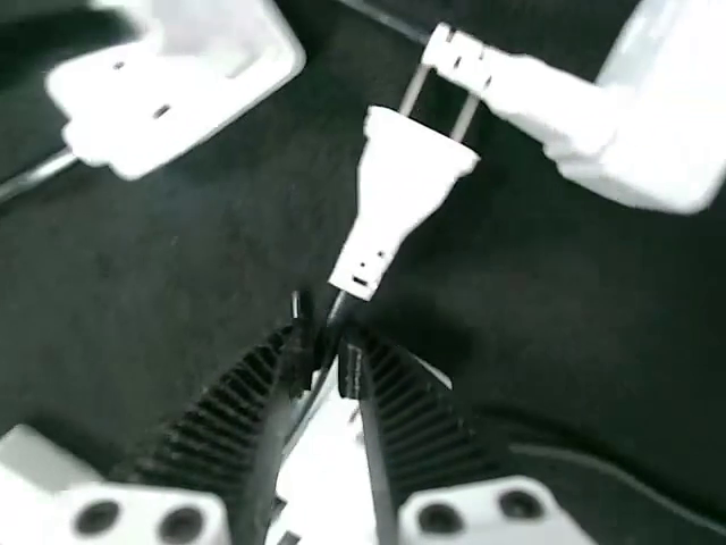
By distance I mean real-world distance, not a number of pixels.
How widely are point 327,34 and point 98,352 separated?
113 mm

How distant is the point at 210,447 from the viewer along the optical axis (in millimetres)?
89

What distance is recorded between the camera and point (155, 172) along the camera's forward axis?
5.14 inches

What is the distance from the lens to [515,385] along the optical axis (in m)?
0.150

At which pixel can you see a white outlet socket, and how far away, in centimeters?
(618, 119), 9.3 centimeters

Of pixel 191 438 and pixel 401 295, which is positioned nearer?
pixel 191 438

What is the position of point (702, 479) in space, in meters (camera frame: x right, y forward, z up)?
(0.103, 0.161, -0.065)

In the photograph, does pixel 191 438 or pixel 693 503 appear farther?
pixel 693 503

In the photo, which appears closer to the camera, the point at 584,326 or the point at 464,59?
the point at 464,59

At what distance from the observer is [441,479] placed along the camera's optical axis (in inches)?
3.31

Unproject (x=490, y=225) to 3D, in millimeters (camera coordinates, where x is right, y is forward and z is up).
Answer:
(30, 131, 12)

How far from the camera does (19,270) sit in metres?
0.144

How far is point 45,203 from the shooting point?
136mm

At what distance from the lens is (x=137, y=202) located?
0.440ft

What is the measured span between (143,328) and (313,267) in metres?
0.055

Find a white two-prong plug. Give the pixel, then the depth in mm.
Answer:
(399, 187), 105 mm

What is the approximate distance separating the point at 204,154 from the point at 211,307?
0.043m

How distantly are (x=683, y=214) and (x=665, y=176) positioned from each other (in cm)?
3.9

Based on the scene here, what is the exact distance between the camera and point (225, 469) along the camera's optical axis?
8.5 centimetres
